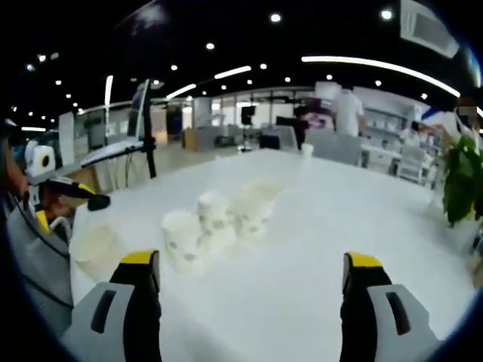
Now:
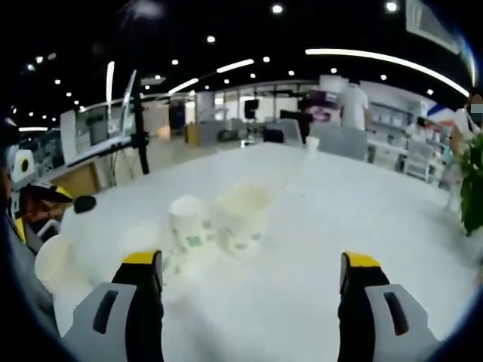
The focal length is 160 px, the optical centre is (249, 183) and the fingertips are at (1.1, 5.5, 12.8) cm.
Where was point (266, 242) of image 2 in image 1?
[268, 240]
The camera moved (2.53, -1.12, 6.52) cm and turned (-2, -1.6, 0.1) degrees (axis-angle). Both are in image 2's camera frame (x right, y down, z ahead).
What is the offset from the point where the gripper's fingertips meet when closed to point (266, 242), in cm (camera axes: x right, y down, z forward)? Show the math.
Same point in image 1: (268, 240)
Lens distortion: small
Corrected for the turn = (268, 240) rotated by (2, 1.6, -0.1) degrees = (272, 234)
Disparity in y = 234 − 242 = -8 px, too small to triangulate
Depth ≈ 24.3 cm
Right of the camera ≈ 2.8 cm
Down from the camera ≈ 9.4 cm
Offset = (right, down, depth) − fingertips = (2.8, 9.4, 24.3) − (1.1, 5.5, 12.8) = (1.7, 3.9, 11.5) cm
Between the fingers? no
